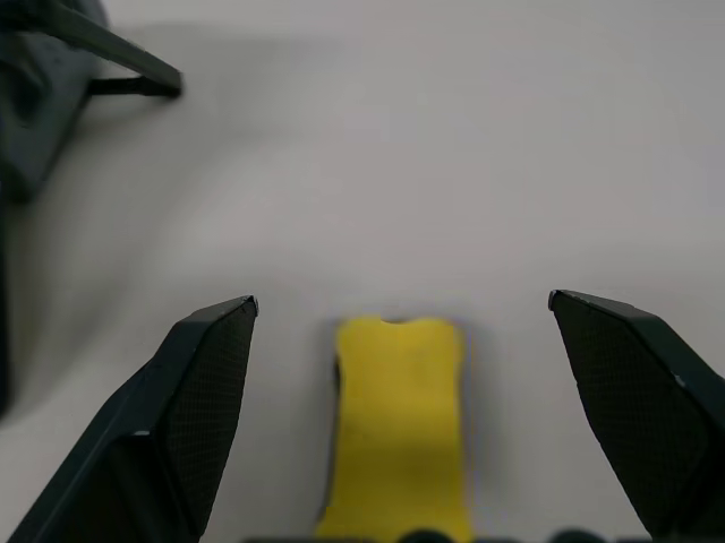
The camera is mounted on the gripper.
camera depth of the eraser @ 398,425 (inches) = 4.7
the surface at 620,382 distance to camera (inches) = 3.0
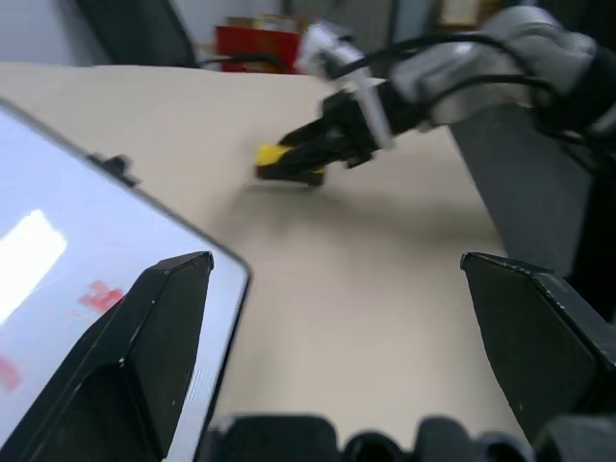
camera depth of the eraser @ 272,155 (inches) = 14.1
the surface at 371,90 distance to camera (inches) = 11.6
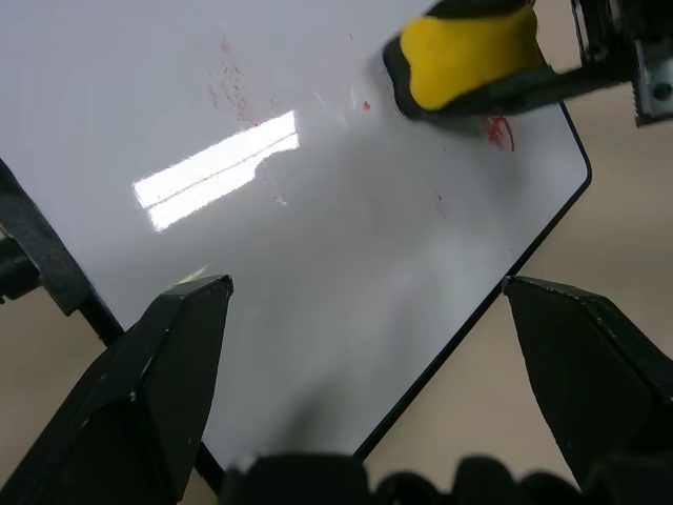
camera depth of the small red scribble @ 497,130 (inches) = 8.3
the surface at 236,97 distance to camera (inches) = 5.6
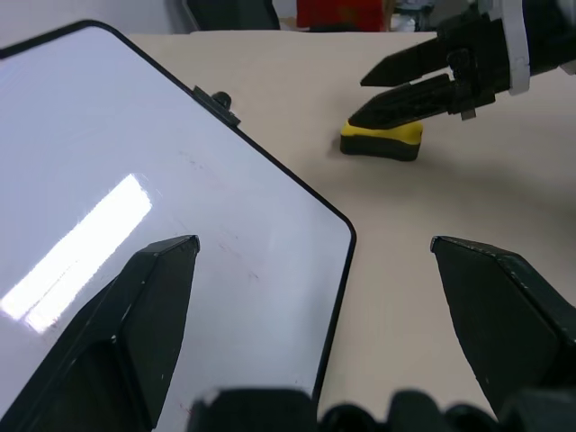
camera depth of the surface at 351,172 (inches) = 12.6
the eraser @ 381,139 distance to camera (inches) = 12.1
